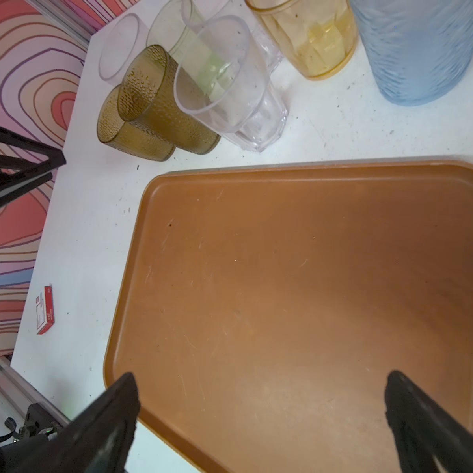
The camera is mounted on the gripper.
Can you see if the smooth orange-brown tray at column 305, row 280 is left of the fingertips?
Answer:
Nope
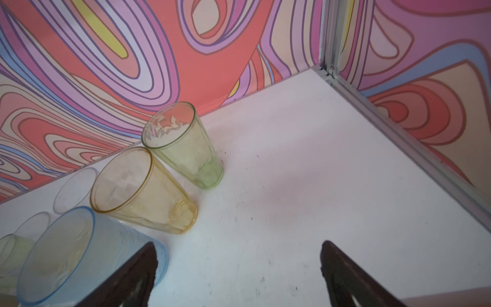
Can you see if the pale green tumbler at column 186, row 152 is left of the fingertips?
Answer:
Yep
